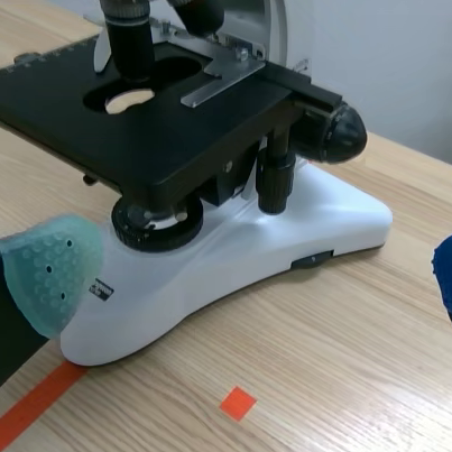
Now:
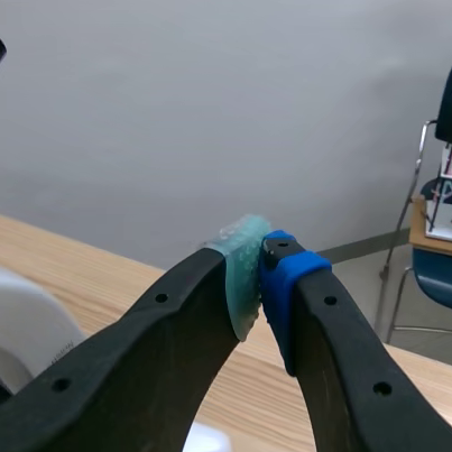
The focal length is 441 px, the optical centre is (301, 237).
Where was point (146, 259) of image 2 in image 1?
hidden
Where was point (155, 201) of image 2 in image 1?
hidden
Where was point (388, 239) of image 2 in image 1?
out of view
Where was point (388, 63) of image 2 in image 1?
out of view
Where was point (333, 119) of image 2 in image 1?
[438, 42]
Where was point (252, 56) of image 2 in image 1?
out of view
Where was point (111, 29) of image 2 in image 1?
out of view
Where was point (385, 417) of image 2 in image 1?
on the gripper
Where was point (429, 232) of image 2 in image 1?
out of view
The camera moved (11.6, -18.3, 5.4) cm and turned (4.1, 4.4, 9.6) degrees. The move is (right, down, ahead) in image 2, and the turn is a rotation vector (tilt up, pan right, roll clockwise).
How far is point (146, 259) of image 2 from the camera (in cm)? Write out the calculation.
Same point in image 1: hidden, so can't triangulate
Depth ≈ 126.6 cm
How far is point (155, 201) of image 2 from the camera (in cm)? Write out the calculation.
Same point in image 1: hidden, so can't triangulate
Depth ≈ 116.6 cm
